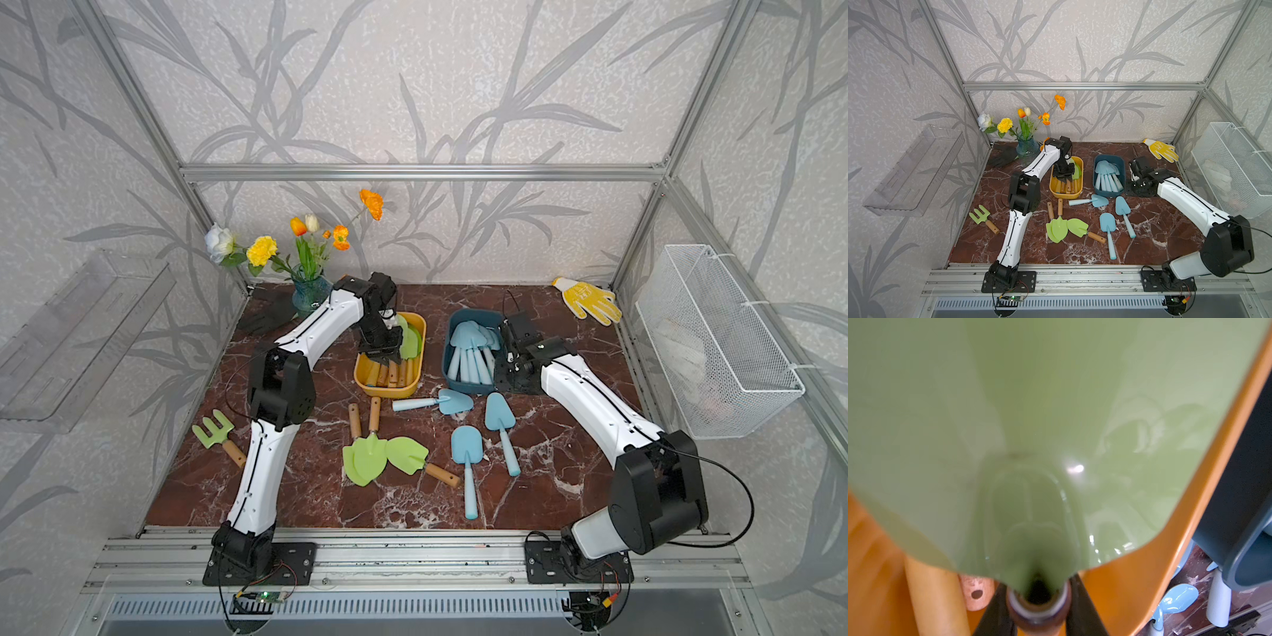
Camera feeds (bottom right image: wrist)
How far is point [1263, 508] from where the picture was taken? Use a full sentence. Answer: The camera is separated from point [1263, 508] by 11.9 centimetres.
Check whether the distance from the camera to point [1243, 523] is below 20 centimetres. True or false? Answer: True
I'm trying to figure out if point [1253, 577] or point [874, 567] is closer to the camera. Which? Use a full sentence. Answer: Checking point [1253, 577] against point [874, 567], the one with less depth is point [874, 567].
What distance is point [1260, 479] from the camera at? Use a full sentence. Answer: In camera coordinates, point [1260, 479] has a depth of 11.9 centimetres.
